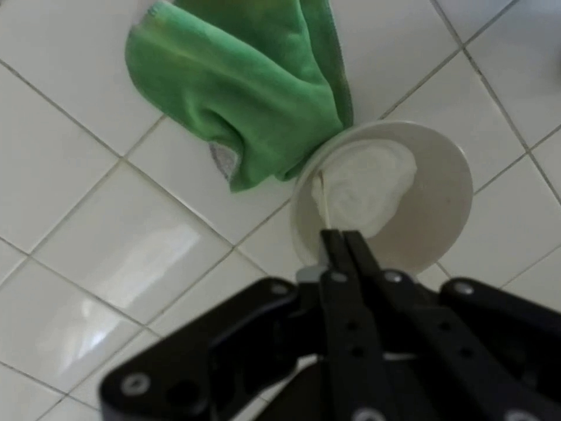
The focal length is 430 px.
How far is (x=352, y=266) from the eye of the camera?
13.8cm

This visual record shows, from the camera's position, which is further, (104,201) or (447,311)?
(104,201)

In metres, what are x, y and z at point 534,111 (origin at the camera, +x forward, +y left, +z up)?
(0.336, -0.195, 0.076)

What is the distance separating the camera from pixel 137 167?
0.307 meters

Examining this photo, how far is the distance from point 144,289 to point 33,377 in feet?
0.473

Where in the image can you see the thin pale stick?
(324, 200)

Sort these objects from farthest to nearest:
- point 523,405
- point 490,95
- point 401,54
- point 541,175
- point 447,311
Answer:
point 541,175 > point 490,95 > point 401,54 > point 447,311 > point 523,405

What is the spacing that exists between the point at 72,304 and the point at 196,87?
0.216 m

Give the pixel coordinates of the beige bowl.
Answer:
(442, 205)

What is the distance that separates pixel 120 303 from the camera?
0.362m

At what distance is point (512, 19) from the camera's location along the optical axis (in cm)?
30.0

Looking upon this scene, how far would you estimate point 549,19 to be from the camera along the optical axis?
30.4cm

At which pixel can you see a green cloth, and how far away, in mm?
(246, 88), 261 mm

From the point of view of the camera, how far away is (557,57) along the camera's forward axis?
1.043 ft

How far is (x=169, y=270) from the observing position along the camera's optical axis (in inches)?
13.95

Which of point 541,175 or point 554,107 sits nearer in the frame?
point 554,107

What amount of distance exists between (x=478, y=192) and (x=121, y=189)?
0.288 metres

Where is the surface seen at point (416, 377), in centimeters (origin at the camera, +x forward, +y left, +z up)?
(9.1, -2.8, -3.5)

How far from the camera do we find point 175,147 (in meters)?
0.305

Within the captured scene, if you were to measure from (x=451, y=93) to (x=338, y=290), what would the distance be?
0.822 feet
